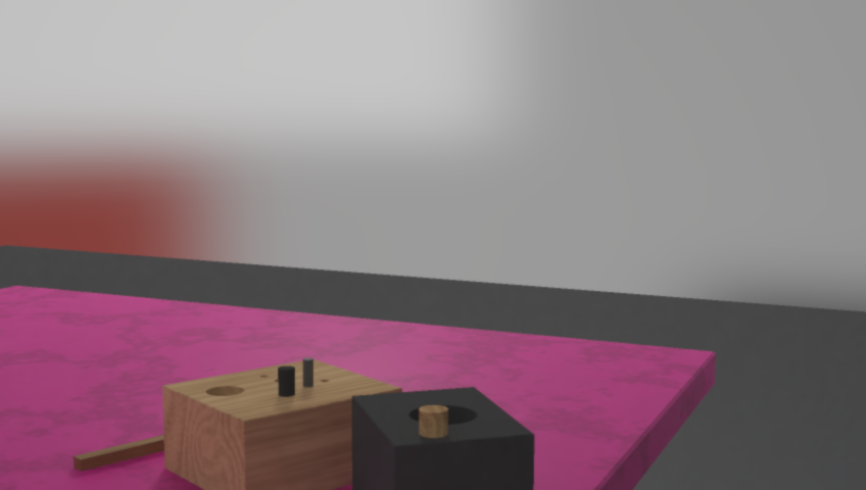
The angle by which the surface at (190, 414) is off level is 90°.
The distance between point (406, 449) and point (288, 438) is 0.120 meters.
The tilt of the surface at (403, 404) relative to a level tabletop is 0°.
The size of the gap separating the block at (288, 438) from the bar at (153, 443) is 0.028 meters.
